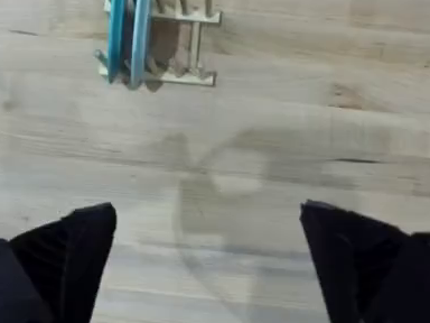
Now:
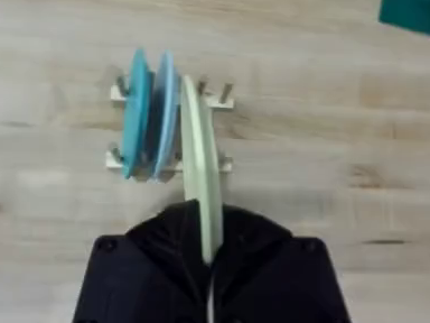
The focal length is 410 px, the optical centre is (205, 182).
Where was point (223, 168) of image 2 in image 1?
[205, 81]
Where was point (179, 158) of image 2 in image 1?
[165, 69]
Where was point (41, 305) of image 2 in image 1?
[45, 191]
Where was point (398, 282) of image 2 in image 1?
[364, 197]
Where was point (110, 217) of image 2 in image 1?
[104, 120]
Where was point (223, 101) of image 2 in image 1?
[208, 15]
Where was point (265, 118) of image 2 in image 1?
[252, 34]
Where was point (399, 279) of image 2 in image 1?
[365, 195]
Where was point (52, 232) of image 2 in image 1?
[54, 130]
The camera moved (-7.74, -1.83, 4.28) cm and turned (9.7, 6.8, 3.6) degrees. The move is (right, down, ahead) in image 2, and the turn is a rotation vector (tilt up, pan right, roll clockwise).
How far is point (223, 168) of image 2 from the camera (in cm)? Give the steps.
In image 1: (205, 81)
Lens distortion: small
With the camera's turn undone = (205, 81) rotated by (-9.7, -6.8, -3.6) degrees = (153, 154)
Parallax in x = 153 - 223 = -70 px
Pixels from centre = 153 - 205 = -52 px
Depth = (focal length × move right - pixels from centre × move ahead) / parallax = (410 × (-7.74) - (-52) × 4.28) / (-70) = (-3173.4 - (-222.56)) / (-70) = -2950.84 / (-70) = 42.2 cm
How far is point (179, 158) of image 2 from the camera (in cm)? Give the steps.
In image 1: (165, 69)
Lens distortion: small
With the camera's turn undone = (165, 69) rotated by (-9.7, -6.8, -3.6) degrees = (112, 144)
Parallax in x = 112 - 179 = -67 px
Pixels from centre = 112 - 205 = -93 px
Depth = (focal length × move right - pixels from centre × move ahead) / parallax = (410 × (-7.74) - (-93) × 4.28) / (-67) = (-3173.4 - (-398.04)) / (-67) = -2775.36 / (-67) = 41.4 cm
